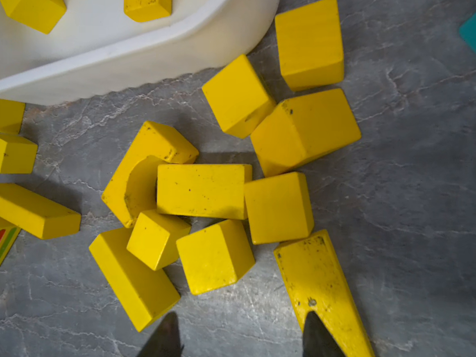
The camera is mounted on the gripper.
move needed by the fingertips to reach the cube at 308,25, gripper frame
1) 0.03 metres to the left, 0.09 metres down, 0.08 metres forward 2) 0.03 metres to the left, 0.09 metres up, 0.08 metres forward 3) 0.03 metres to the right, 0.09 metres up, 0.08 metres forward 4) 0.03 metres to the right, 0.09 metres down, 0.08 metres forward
3
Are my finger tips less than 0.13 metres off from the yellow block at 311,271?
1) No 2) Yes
2
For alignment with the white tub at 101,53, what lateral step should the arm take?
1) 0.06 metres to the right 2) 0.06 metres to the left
2
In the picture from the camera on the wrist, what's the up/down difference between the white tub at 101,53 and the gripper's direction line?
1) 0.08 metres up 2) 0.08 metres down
1
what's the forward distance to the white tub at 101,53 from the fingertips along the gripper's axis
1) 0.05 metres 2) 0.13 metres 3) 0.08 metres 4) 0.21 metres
3
